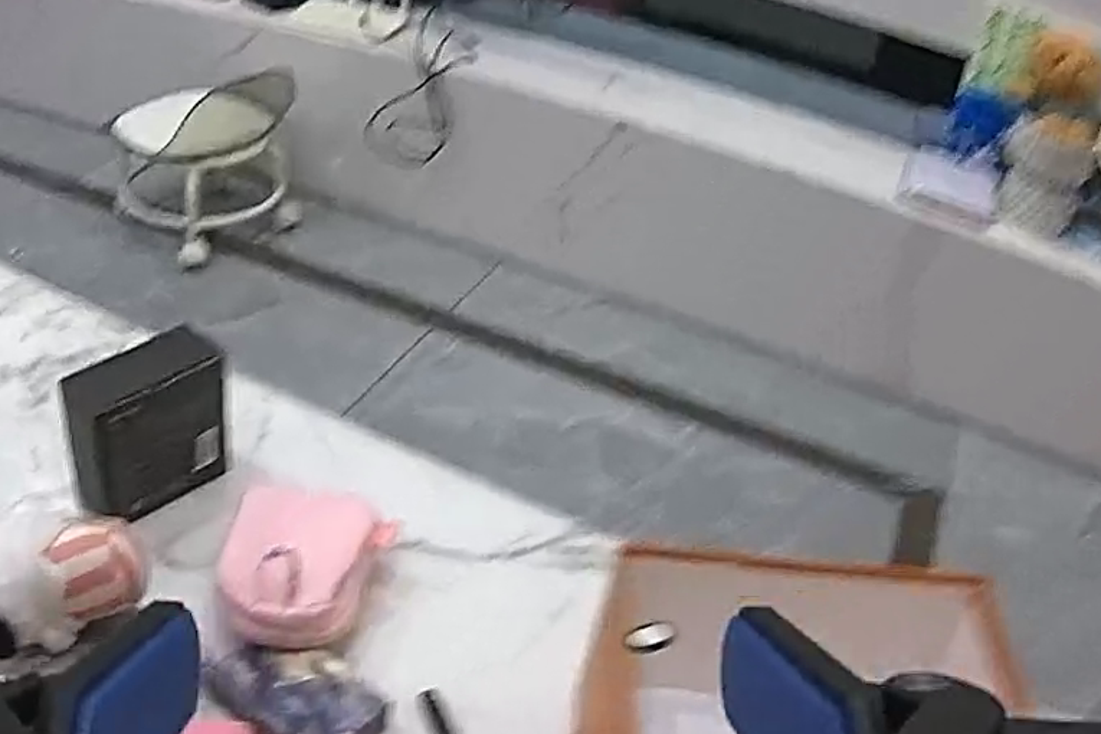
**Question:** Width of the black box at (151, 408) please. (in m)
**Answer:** 0.105 m

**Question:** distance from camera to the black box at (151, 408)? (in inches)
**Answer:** 25.0 in

